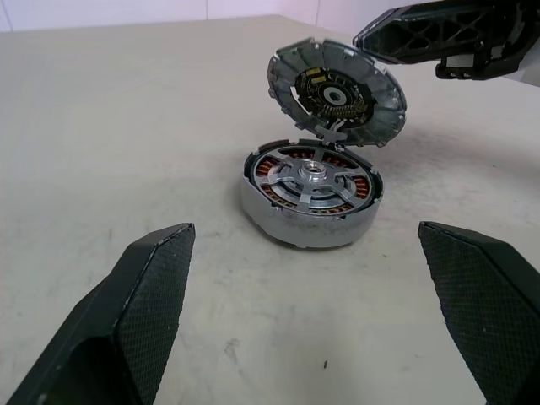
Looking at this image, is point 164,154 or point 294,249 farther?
point 164,154

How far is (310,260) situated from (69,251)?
0.144 meters

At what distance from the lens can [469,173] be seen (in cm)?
30.3

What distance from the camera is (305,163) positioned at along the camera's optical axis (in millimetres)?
228

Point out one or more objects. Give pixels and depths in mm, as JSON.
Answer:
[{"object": "motor housing", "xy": [311, 195], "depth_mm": 207}, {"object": "lid", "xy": [337, 91], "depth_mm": 200}]

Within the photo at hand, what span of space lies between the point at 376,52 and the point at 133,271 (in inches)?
6.71

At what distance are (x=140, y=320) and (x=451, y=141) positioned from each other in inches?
14.71

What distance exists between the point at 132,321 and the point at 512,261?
78 millimetres

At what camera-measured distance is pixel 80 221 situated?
217 millimetres

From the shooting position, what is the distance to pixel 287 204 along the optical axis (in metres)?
0.200

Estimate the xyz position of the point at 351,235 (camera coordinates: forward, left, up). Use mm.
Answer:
(204, -50, -18)

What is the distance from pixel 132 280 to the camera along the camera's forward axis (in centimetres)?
6.6

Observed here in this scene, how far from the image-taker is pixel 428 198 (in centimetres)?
26.7

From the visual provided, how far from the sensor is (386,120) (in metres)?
0.199

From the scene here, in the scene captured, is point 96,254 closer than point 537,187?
Yes

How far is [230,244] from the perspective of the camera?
0.211 metres

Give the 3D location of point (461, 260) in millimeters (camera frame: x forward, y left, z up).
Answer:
(82, -47, -13)

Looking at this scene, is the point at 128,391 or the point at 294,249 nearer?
the point at 128,391
